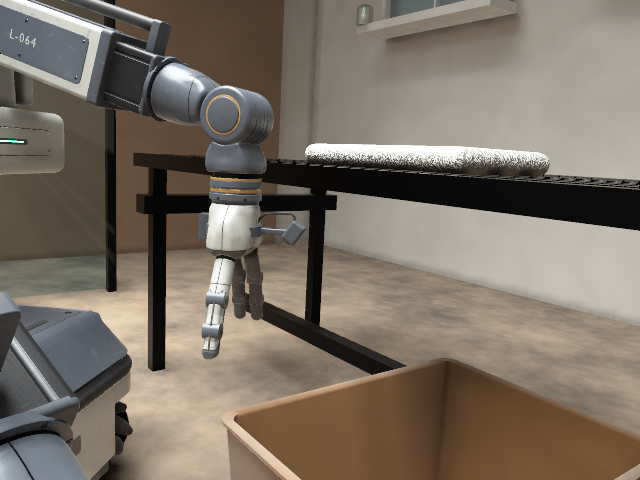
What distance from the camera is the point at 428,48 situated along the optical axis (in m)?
2.491

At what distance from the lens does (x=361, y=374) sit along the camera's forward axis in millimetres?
1304

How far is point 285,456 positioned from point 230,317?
1.085 meters

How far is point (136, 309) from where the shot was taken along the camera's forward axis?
173.6cm

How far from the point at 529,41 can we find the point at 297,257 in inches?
54.85

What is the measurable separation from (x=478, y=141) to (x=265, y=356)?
4.575 feet

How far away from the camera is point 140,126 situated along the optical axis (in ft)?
8.496

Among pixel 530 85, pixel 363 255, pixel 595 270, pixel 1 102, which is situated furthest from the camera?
pixel 363 255

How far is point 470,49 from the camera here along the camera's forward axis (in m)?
2.311

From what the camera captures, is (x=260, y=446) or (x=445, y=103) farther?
(x=445, y=103)

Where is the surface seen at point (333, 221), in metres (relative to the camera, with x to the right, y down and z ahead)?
(0.075, -0.103, 3.103)

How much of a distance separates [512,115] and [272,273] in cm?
115.4

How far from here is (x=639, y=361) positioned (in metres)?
1.490

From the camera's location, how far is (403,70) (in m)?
2.620

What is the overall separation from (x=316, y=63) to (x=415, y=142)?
36.18 inches

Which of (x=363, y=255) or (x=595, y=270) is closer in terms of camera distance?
(x=595, y=270)

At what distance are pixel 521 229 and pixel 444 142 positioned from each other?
0.535m

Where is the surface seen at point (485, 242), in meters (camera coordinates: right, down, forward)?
(0.683, 0.010, 2.298)

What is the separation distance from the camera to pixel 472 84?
231.1 centimetres

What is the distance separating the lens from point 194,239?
2.837 m

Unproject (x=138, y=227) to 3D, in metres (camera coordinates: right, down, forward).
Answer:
(-0.865, -0.060, 2.655)

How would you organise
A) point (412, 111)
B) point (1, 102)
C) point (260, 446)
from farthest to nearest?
point (412, 111) > point (1, 102) > point (260, 446)

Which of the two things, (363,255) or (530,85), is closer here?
(530,85)
